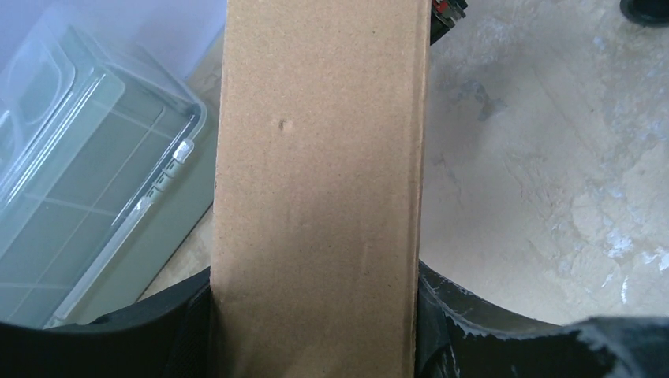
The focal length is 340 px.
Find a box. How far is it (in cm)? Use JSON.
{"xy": [319, 163], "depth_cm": 9.3}
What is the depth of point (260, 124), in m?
0.095
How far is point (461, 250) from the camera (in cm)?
33.7
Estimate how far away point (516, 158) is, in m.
0.336
